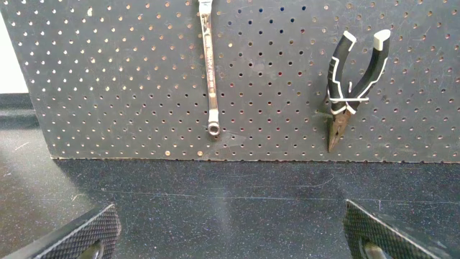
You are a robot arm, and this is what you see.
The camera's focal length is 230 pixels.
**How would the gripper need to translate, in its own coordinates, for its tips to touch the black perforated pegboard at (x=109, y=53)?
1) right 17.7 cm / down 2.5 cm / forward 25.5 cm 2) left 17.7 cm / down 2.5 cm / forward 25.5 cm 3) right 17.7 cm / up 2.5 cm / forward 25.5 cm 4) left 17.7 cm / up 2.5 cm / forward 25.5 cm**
4)

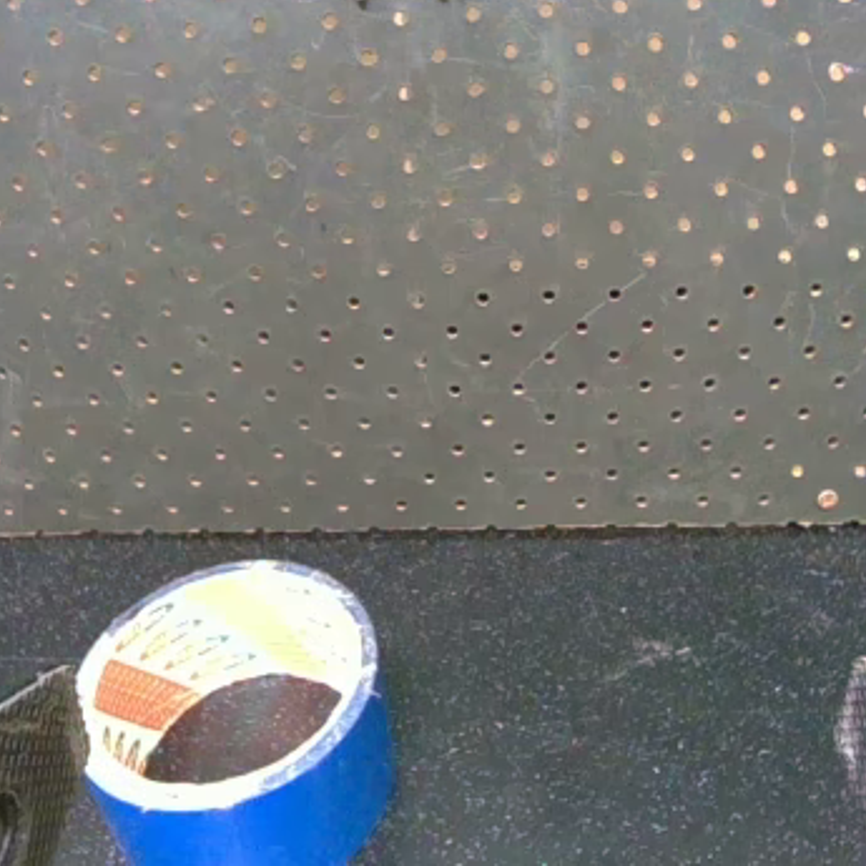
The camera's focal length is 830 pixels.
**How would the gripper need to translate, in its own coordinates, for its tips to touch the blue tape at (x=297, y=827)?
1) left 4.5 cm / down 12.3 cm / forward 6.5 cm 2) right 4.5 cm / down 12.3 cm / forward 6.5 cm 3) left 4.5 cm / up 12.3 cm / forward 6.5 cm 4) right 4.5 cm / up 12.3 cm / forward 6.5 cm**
1)

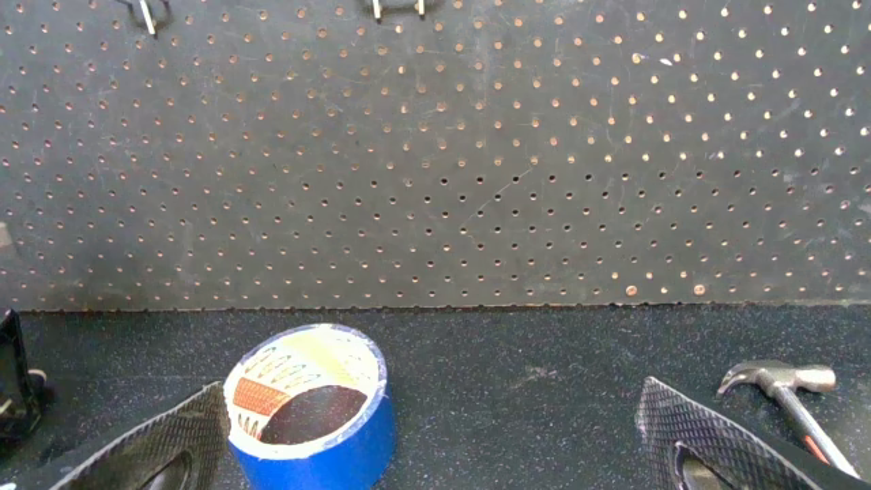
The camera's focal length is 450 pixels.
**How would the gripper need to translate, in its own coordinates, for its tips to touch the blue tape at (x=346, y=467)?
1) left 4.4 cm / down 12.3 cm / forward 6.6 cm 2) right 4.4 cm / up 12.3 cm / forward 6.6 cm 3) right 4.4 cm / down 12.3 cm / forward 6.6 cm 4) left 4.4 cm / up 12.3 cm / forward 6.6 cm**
1)

